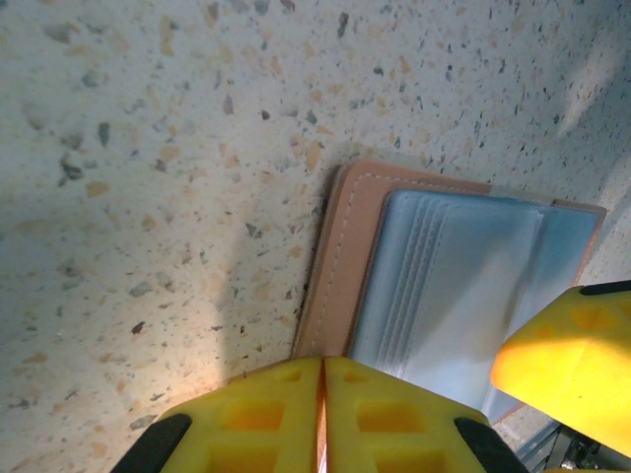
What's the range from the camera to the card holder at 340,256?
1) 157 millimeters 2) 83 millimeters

2

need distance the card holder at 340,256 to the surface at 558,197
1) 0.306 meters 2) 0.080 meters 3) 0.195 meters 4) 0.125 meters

4

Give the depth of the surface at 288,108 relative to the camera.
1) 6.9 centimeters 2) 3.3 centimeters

1

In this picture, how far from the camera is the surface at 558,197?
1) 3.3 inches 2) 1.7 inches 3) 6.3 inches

3

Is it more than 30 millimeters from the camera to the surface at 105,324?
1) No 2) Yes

2

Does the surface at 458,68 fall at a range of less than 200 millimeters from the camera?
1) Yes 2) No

1

